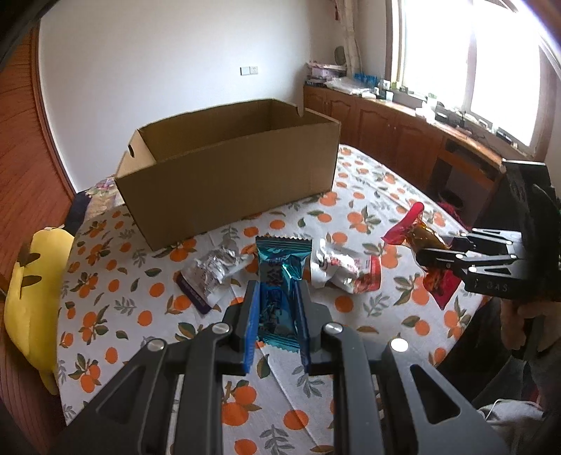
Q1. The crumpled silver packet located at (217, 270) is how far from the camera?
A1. About 226 mm

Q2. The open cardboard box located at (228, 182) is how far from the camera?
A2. About 253 mm

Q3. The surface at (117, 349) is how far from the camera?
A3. About 161 mm

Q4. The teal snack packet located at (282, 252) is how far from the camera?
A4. About 129 mm

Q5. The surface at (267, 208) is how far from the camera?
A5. About 318 mm

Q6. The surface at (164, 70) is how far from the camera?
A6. About 1216 mm

